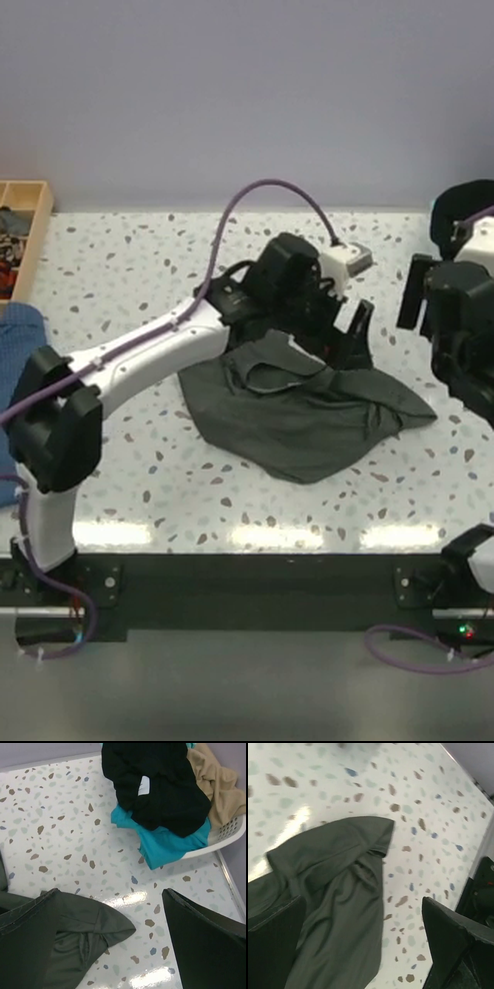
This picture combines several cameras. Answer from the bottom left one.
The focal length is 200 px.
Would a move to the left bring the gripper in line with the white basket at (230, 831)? no
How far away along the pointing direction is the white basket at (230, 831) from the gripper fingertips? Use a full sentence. The axial distance from the jaws to the white basket at (230, 831) is 10.8 in.
